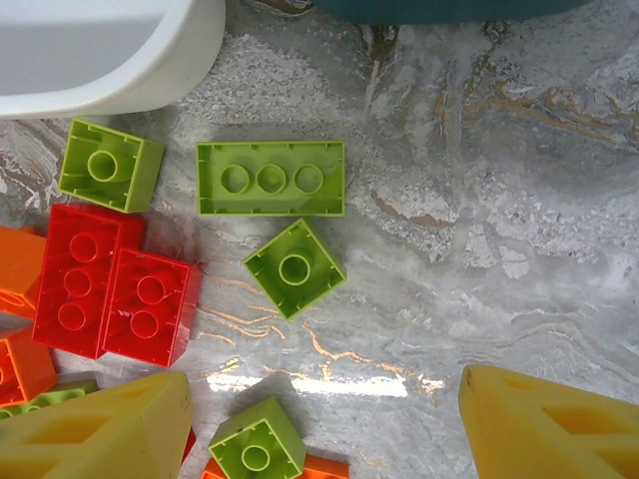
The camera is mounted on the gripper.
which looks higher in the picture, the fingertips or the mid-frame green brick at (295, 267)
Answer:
the mid-frame green brick at (295, 267)
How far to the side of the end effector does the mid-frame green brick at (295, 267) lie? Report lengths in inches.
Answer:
left: 0.5 in
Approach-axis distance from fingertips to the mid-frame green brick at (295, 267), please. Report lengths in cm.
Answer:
7.7 cm
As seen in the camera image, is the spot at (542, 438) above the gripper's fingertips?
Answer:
no
